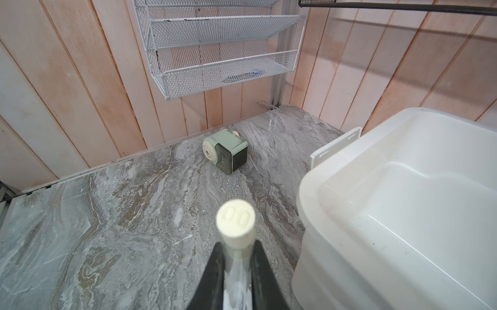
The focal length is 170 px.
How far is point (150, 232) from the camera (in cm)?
27.3
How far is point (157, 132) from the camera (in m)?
0.482
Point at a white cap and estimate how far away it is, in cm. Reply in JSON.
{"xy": [235, 217], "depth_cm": 6.5}
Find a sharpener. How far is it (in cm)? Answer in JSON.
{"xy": [225, 147], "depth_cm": 33.7}
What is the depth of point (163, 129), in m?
0.487
